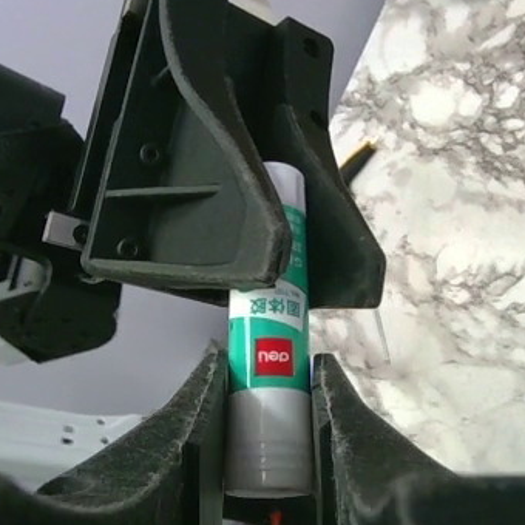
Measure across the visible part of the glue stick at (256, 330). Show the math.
True size: about 1.8 cm
Edge pixels: (229, 330), (308, 330)
Size in the image = 308 - 229 = 79 px
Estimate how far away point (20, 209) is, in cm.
25.8
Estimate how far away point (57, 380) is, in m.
0.780
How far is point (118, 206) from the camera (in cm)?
17.9
